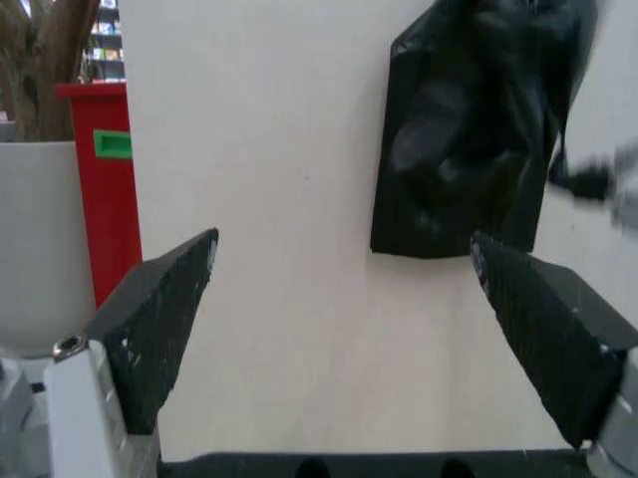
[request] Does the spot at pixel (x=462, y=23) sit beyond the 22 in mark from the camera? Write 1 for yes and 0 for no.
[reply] 0
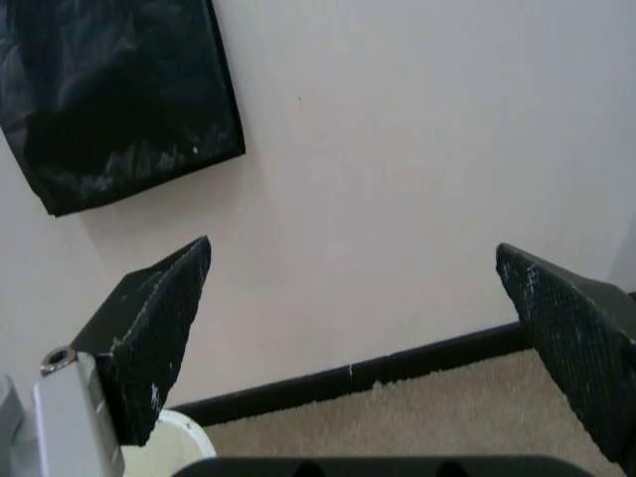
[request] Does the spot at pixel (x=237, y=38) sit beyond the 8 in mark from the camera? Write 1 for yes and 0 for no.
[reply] 1
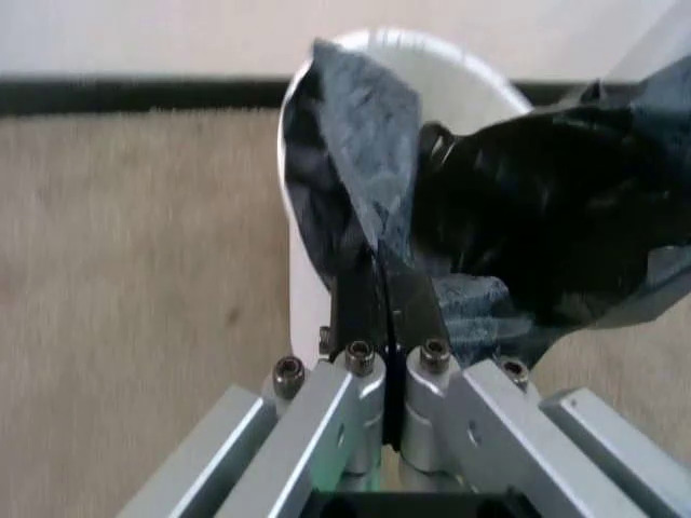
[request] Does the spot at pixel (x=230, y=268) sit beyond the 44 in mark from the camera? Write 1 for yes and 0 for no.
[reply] 0
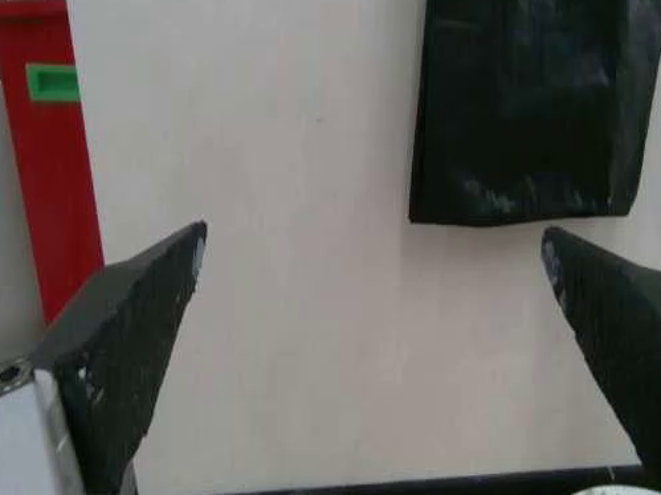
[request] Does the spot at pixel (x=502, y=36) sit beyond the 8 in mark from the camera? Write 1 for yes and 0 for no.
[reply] 1
